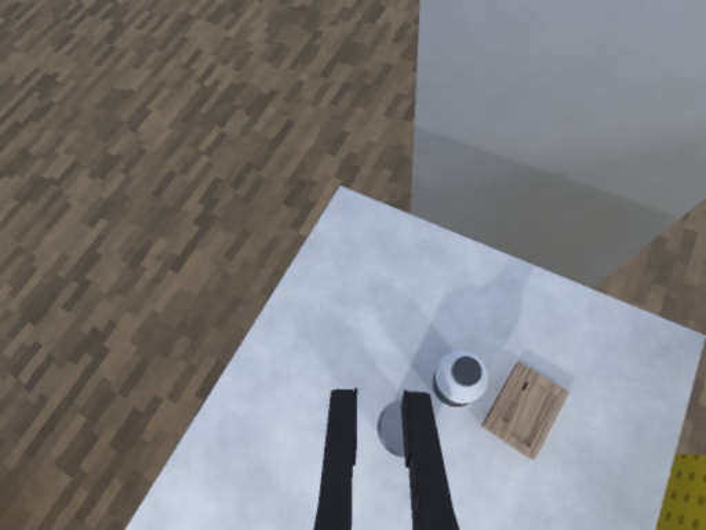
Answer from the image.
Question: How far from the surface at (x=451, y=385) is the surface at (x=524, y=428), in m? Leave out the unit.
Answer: 0.134

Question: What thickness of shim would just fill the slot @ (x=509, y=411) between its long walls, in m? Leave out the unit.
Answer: 0.011

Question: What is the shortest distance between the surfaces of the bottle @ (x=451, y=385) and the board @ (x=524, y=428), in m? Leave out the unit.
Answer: 0.024

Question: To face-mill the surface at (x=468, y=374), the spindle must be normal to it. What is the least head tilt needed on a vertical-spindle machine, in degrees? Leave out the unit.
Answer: 0

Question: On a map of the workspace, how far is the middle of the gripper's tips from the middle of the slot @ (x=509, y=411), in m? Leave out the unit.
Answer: 0.141

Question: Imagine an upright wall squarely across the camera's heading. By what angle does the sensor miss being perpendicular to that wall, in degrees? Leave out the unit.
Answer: 24

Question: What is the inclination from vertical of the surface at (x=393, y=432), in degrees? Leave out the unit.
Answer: 90

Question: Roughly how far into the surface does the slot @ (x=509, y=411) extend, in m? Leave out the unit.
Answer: 0.004

